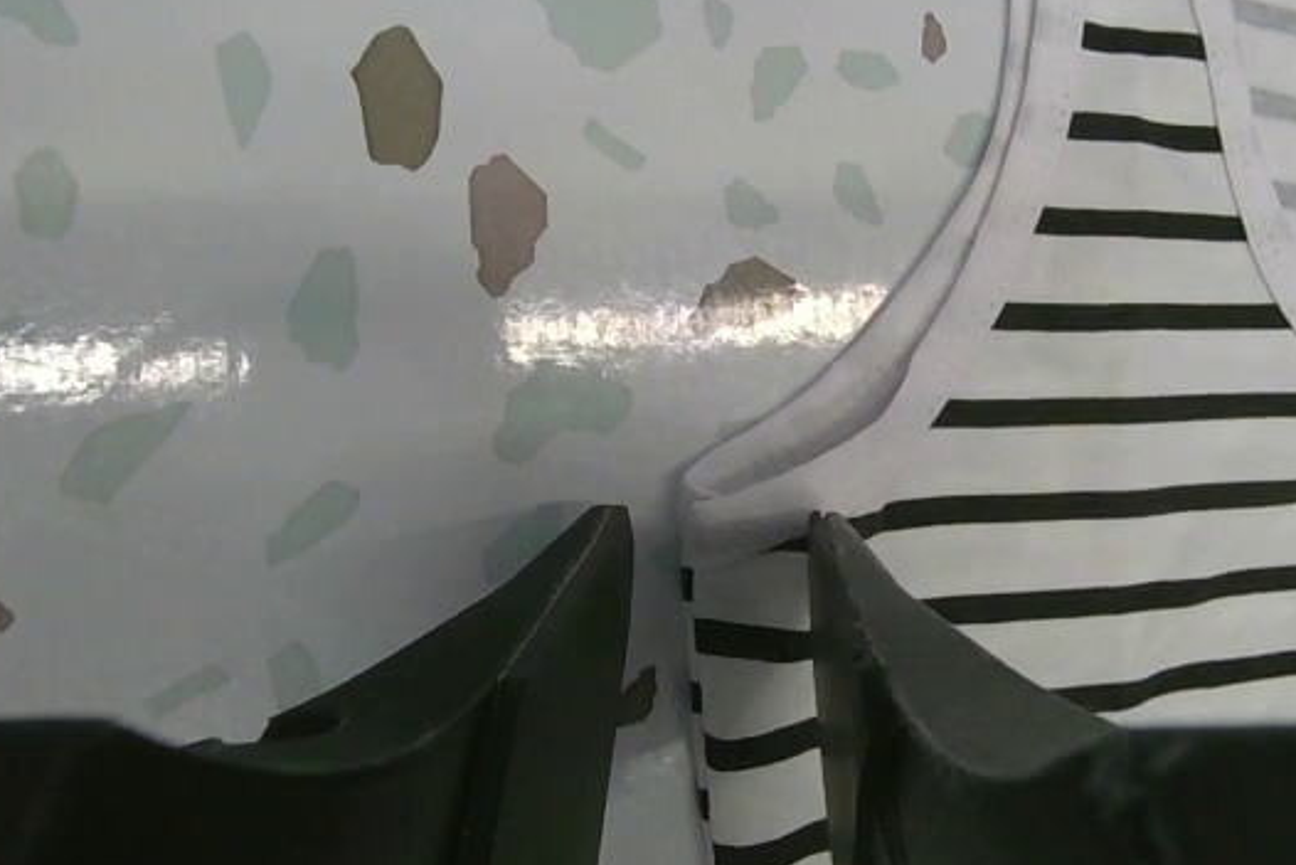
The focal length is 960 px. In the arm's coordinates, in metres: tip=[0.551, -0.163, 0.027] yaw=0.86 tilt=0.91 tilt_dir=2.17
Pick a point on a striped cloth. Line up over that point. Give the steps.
Striped cloth: at (1188, 417)
Where the gripper would land: (701, 521)
Offset right in the picture ≈ 0.102 m
Offset up in the picture ≈ 0.016 m
Picture right, in the arm's axes = (cos(yaw), sin(yaw)) = (cos(0.86), sin(0.86)) = (0.652, 0.758)
Picture up, in the arm's axes = (-sin(yaw), cos(yaw)) = (-0.758, 0.652)
Move = offset right × picture right + offset up × picture up = 0.102 × (0.652, 0.758) + 0.016 × (-0.758, 0.652) = (0.054, 0.088) m
Goal = tip + move = (0.551, -0.163) + (0.054, 0.088) = (0.605, -0.075) m
Distance to move = √(0.054² + 0.088²) = 0.103 m
Lined up to begin with (within 0.02 m)? 0.103 ≥ 0.02, so no
